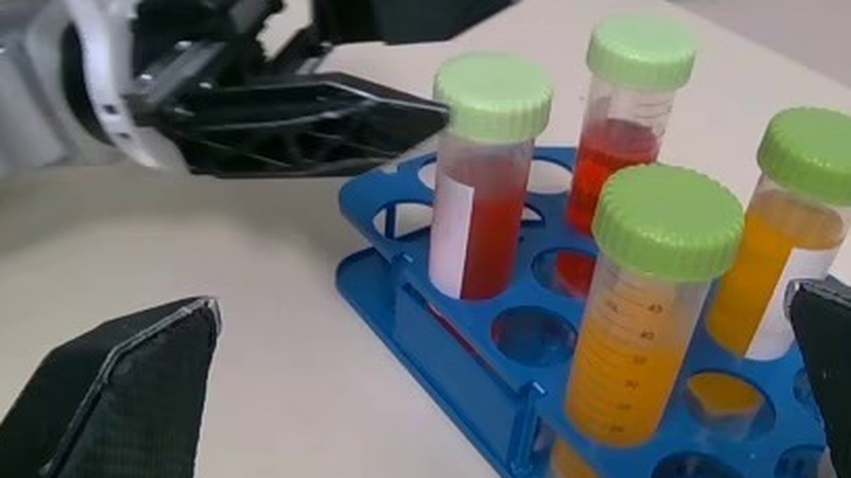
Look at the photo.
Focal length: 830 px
1. Which object lies further away from the lens, the yellow test tube near (664, 223) or the pale green cap near (498, 94)?
the pale green cap
2. the pale green cap near (498, 94) how wide
33 millimeters
3. Could you work out the distance between the pale green cap near (498, 94) and the yellow test tube near (664, 223)?
66 millimeters
